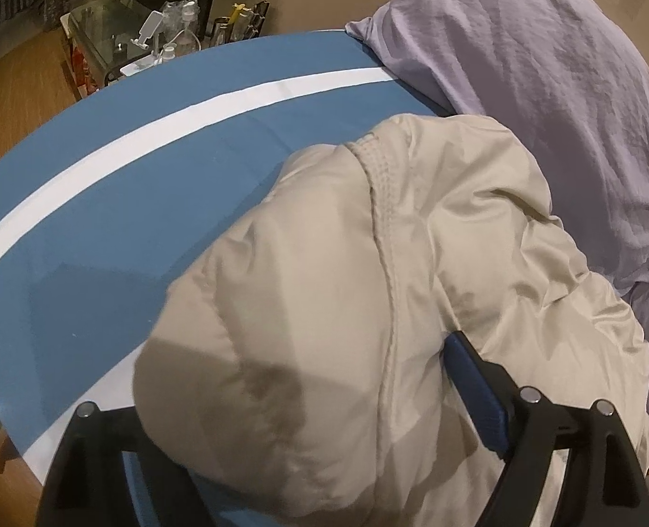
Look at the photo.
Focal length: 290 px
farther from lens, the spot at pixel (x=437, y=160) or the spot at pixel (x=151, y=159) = The spot at pixel (x=151, y=159).
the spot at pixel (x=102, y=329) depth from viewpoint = 12 cm.
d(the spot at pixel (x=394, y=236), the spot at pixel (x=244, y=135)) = 14 cm.
